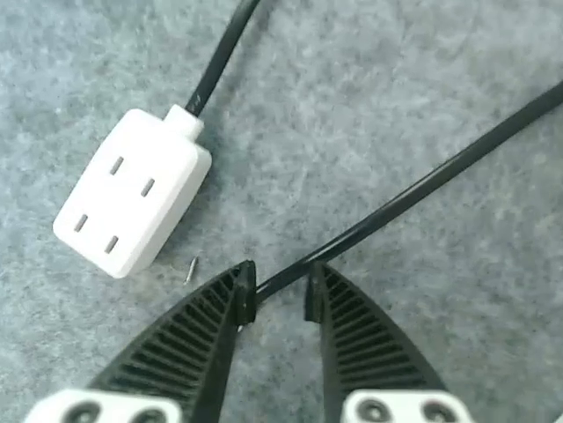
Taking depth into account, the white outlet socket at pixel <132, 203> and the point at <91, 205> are 1.4 cm apart.
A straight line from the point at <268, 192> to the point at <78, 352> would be 9.2 cm long.
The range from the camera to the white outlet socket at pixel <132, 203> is 12.3 cm.
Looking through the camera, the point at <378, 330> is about 9.8 cm away.
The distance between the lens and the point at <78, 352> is 14.7 cm.
